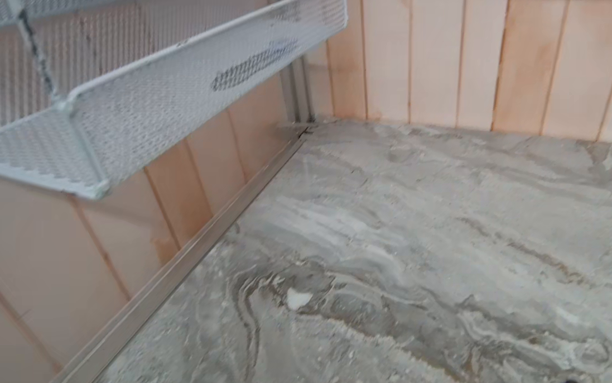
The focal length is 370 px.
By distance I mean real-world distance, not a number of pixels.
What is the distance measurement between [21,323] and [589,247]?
0.45m

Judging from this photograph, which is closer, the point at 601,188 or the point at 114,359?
the point at 114,359

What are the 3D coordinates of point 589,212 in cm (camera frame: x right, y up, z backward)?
(27.2, -1.9, -31.5)

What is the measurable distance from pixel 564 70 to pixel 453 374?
15.28 inches

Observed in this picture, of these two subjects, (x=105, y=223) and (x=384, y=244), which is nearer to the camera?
(x=384, y=244)

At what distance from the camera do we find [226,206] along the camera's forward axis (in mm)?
505

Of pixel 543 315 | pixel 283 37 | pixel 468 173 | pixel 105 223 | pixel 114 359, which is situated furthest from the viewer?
pixel 468 173

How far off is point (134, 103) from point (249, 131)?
1.055ft

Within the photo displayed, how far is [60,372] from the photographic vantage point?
35.5 cm

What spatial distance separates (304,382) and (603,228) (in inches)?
11.28

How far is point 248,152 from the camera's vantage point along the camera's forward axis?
1.755ft

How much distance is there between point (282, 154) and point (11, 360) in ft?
0.99

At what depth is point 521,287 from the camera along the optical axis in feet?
0.88

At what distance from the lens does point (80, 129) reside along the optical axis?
185 mm

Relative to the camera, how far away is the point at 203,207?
476 mm

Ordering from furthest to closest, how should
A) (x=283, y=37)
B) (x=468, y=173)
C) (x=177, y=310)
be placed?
(x=468, y=173)
(x=283, y=37)
(x=177, y=310)

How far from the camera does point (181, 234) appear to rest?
1.480ft

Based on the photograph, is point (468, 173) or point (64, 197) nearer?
point (64, 197)

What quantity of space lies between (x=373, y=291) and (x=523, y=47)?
35.5 cm

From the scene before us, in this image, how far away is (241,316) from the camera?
304 millimetres

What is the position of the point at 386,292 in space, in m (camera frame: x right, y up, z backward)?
(0.065, -0.075, -0.291)

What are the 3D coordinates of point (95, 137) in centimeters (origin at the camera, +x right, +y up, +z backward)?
(-9.3, 2.3, -19.5)

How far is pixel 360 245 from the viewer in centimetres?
33.8
